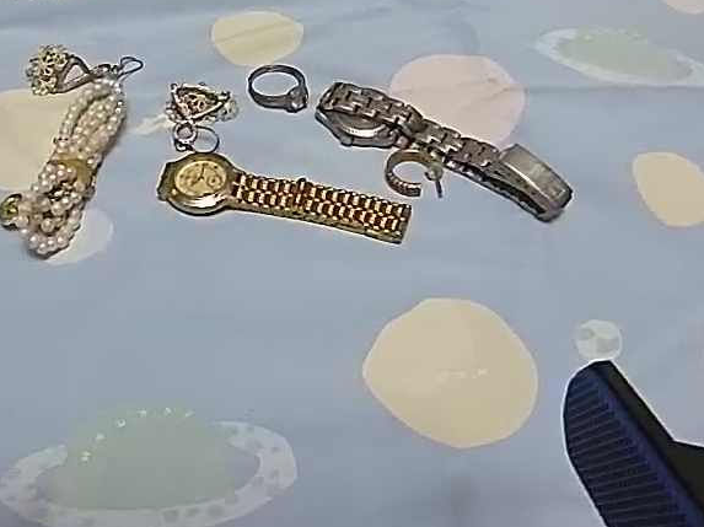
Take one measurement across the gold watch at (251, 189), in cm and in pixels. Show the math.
Actual size: about 7.9 cm
Edges: (161, 177), (410, 212)
Size in the image = sqrt((410 - 161)^2 + (212 - 177)^2) = 251 px
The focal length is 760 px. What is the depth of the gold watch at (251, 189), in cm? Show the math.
Distance = focal length * actual size / size in the image = 760 * 7.9 / 251 = 23.9 cm
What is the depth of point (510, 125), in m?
0.251
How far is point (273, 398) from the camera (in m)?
0.192
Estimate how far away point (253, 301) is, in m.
0.212
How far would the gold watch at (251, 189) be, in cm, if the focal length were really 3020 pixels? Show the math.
Distance = focal length * actual size / size in the image = 3020 * 7.9 / 251 = 95.1 cm
